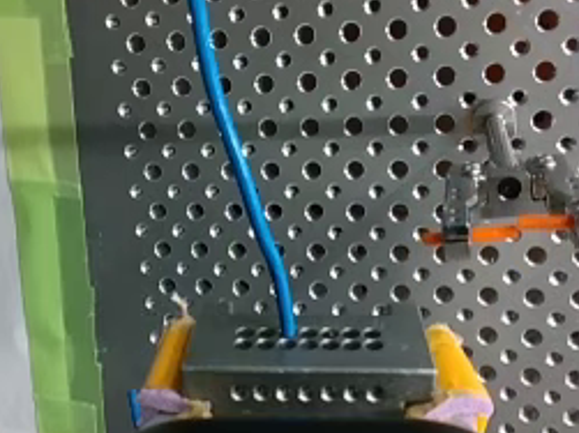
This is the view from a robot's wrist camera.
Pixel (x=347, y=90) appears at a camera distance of 31.1 cm.
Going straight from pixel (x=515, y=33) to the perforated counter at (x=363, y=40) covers 6.3 cm.
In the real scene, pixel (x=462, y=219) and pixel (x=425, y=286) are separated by 18.1 cm, point to point.
